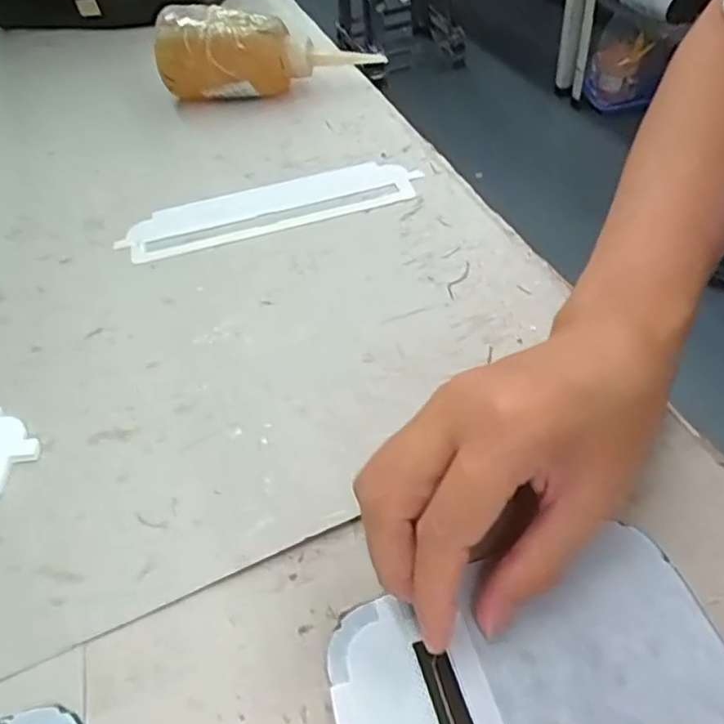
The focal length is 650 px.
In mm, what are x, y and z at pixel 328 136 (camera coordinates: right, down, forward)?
(-23, -162, 469)

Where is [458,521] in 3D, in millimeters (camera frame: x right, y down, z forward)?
(30, 50, 205)

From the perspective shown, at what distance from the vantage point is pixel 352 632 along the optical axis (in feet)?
0.78

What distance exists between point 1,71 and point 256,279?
16.54 inches

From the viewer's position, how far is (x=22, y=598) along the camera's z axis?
26.3 cm

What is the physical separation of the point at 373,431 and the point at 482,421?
90 millimetres

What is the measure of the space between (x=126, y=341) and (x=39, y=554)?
0.12m

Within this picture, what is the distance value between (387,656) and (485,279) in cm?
19.6

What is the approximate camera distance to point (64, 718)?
0.23m

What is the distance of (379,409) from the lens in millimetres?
303

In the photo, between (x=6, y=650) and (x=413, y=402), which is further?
(x=413, y=402)

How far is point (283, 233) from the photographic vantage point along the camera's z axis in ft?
1.31

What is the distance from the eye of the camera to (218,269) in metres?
0.38

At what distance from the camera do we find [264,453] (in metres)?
0.29

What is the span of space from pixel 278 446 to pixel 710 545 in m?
0.18

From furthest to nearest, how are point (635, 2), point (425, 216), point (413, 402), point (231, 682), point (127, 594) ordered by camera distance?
1. point (635, 2)
2. point (425, 216)
3. point (413, 402)
4. point (127, 594)
5. point (231, 682)

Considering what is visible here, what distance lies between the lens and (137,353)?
346 mm

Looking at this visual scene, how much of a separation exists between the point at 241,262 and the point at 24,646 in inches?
8.53

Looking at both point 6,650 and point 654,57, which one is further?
point 654,57

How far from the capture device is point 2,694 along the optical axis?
0.24 metres

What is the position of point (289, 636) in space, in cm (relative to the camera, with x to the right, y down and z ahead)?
(-2.6, 9.9, 24.2)

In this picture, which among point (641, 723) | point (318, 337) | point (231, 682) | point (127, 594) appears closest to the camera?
point (641, 723)

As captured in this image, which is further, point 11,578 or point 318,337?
point 318,337
